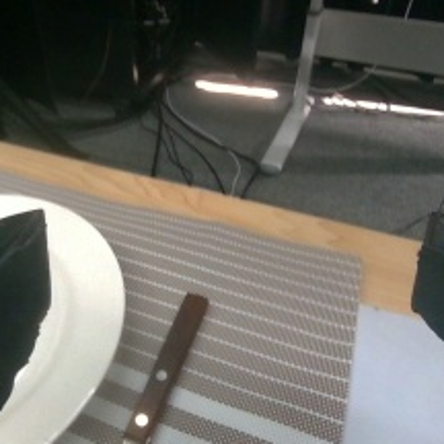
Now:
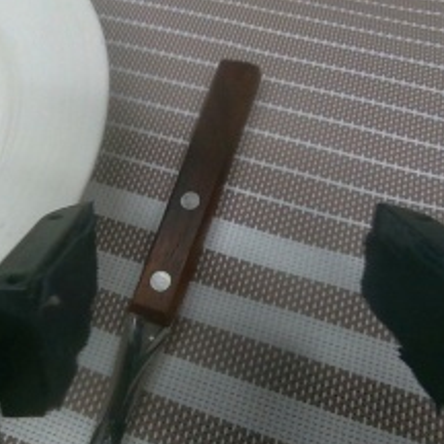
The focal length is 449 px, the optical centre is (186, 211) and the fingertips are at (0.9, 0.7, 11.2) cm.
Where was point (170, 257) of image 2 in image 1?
[148, 407]
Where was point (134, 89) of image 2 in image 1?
[137, 306]
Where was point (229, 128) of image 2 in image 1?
[187, 331]
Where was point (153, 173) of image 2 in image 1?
[143, 357]
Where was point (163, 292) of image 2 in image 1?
[142, 427]
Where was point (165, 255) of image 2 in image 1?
[145, 406]
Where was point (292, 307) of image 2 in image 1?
[213, 441]
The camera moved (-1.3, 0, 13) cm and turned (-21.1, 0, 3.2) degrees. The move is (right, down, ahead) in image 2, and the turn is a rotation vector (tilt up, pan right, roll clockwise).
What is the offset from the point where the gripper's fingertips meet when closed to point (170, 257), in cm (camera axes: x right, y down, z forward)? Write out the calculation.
Match in image 1: (148, 407)
Lens distortion: small, but the point shifts too little to triangulate reliably
Depth ≈ 13.0 cm
Right of the camera = (x − centre x) × depth ÷ focal length = (170 − 186) × 13.0 ÷ 449 = -0.5 cm
Down from the camera = (y − centre y) × depth ÷ focal length = (257 − 211) × 13.0 ÷ 449 = 1.3 cm
Offset = (right, down, depth) − fingertips = (-0.5, 1.3, 13.0) − (0.9, 0.7, 11.2) = (-1.4, 0.6, 1.8) cm
Would the fingertips close on that exact spot? maybe
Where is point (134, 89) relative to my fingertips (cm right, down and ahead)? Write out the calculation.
Match in image 1: (137, 306)
Lens distortion: small
Corrected for the turn = (137, 306) rotated by (21.1, 0, -3.2) degrees = (138, 141)
Disparity in y = 141 − 89 = 52 px
Pixels from centre = 141 − 211 = -70 px
Depth = (focal length × move down − pixels from centre × move ahead) ÷ disparity = (449 × 0 − (-70) × 13) ÷ 52 = (0 − (-910)) ÷ 52 = 910 ÷ 52 = 17.5 cm
Right of the camera = (x − centre x) × depth ÷ focal length = (134 − 186) × 17.5 ÷ 449 = -2.0 cm
Down from the camera = (y − centre y) × depth ÷ focal length = (89 − 211) × 17.5 ÷ 449 = -4.8 cm
Offset = (right, down, depth) − fingertips = (-2.0, -4.8, 17.5) − (0.9, 0.7, 11.2) = (-2.9, -5.5, 6.3) cm
Would the fingertips close on that exact spot? no
